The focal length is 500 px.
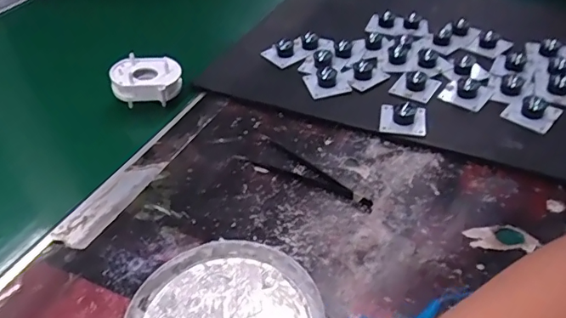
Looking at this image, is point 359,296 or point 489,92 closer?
point 359,296

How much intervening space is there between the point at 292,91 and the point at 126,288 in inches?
10.69

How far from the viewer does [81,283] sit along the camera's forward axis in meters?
0.36

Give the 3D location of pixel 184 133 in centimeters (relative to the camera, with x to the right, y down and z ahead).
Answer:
(-9.7, -2.5, 49.1)

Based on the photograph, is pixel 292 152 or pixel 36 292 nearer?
pixel 36 292

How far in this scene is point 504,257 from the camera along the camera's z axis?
0.36 meters

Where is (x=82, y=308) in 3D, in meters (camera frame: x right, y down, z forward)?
(-0.139, 0.104, 0.346)

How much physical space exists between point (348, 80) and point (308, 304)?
0.27 meters

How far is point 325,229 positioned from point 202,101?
218 mm

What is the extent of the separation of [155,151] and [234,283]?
0.17 meters

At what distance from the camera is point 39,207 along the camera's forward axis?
98.4 cm

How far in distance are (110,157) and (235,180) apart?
674 mm

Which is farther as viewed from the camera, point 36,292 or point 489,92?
point 489,92

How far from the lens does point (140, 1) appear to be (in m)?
0.88

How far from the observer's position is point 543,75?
0.53 meters

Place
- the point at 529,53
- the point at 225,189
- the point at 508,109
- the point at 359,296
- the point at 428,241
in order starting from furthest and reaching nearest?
the point at 529,53
the point at 508,109
the point at 225,189
the point at 428,241
the point at 359,296

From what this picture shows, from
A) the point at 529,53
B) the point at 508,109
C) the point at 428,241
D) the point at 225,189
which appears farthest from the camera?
the point at 529,53

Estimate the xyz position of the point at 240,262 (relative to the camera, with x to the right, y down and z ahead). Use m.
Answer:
(-0.032, 0.077, 0.370)

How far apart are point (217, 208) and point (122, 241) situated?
0.08 metres

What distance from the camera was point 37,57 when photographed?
2.869 feet

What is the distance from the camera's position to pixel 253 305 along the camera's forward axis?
34.3cm

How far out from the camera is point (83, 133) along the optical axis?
38.94 inches

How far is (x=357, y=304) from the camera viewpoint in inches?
13.36
